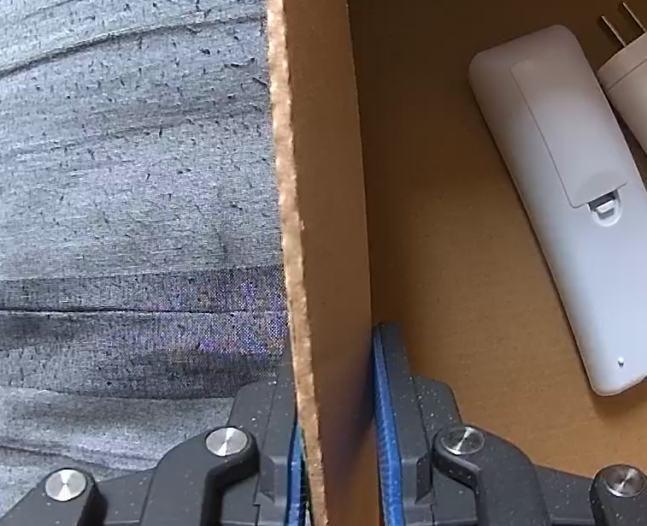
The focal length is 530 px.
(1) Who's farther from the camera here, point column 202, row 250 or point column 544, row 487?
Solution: Point column 202, row 250.
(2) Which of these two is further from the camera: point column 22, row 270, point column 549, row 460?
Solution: Point column 22, row 270.
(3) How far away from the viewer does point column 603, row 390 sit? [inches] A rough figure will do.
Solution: ~7 in.
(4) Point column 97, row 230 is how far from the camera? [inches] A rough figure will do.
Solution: ~8 in.
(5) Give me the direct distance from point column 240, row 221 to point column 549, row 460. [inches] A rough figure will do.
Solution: ~6 in.
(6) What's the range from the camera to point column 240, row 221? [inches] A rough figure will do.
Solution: ~8 in.
